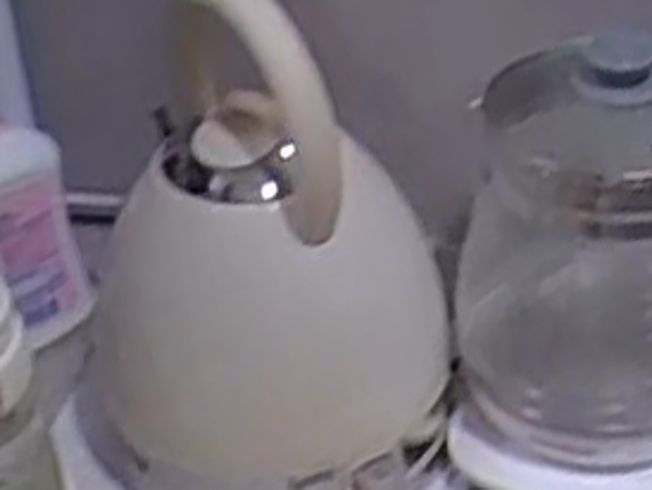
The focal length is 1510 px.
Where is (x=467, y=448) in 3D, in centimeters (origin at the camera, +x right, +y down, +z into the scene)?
(7.7, 11.1, 81.9)

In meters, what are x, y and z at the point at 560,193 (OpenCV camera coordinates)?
(0.109, -0.024, 0.701)

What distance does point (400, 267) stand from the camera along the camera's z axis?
0.788 metres

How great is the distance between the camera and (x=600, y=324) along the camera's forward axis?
0.769m

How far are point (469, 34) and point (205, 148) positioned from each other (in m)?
0.335

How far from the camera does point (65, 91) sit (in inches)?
41.91

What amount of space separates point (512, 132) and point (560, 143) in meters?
0.027

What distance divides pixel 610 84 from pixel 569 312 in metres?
0.132

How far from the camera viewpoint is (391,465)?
0.777 meters

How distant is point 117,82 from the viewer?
111.7 cm

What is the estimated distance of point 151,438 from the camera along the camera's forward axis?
2.524ft

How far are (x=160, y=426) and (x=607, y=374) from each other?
0.755ft

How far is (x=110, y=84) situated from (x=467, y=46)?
0.271m

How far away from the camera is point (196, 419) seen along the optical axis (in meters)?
0.776

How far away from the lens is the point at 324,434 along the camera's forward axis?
31.04 inches

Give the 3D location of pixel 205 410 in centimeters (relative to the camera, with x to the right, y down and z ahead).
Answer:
(-6.2, 8.6, 77.6)

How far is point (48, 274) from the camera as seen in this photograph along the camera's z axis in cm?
90.2

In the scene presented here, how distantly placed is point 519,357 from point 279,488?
145 mm
